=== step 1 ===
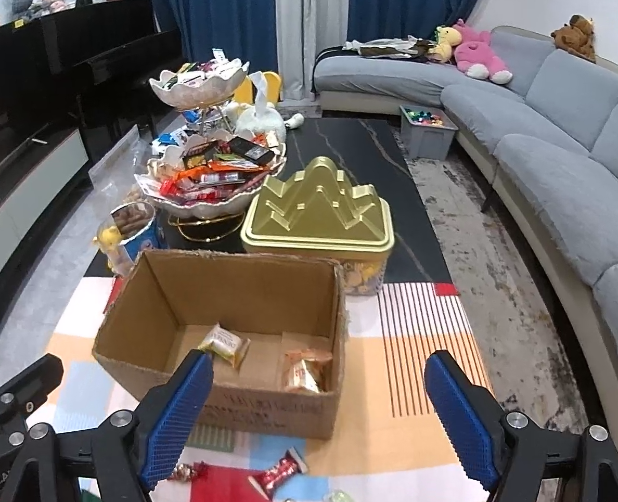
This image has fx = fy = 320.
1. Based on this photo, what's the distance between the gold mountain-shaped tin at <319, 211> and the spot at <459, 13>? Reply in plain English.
That's roughly 2660 mm.
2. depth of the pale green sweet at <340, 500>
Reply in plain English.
The depth is 265 mm.
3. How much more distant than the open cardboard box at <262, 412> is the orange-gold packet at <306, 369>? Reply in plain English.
The orange-gold packet at <306, 369> is 77 mm farther back.
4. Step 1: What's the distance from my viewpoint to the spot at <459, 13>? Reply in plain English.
Roughly 1853 mm.
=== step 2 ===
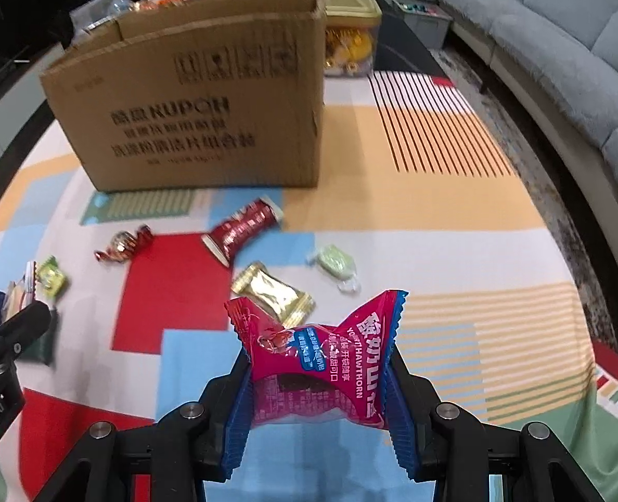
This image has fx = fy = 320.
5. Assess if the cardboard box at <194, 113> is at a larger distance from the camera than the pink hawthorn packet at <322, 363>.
yes
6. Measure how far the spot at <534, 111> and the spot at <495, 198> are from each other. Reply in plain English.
roughly 873 mm
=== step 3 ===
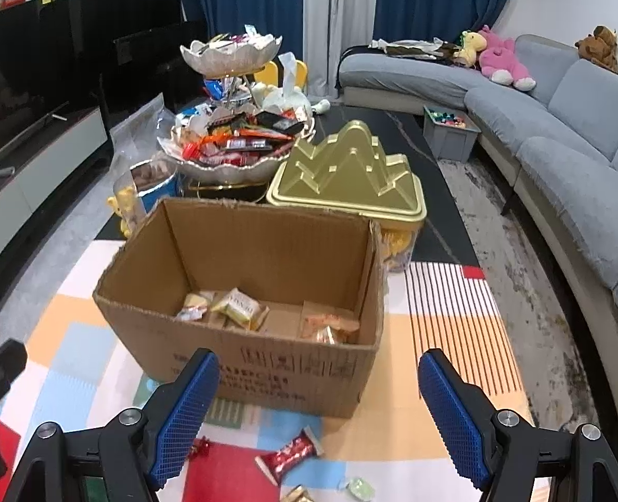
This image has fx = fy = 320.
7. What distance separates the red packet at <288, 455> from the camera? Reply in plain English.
Approximately 256 mm.
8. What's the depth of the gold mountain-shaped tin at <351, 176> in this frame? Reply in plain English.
Approximately 381 mm.
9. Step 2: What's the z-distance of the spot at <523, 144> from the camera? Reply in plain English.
It's 943 mm away.
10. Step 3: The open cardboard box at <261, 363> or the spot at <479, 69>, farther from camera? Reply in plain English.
The spot at <479, 69>, it's more distant.
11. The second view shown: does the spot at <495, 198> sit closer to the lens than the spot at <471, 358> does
no
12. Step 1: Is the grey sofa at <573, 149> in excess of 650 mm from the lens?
yes
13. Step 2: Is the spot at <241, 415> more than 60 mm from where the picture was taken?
yes
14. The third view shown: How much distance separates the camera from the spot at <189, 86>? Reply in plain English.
The spot at <189, 86> sits about 2017 mm away.
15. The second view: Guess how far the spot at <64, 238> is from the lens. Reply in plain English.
That's 264 mm.
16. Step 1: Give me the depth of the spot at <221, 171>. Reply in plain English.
I'd estimate 516 mm.
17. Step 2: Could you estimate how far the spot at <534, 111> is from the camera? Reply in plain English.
Somewhere near 797 mm.
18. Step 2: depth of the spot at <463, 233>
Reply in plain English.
Roughly 251 mm from the viewpoint.
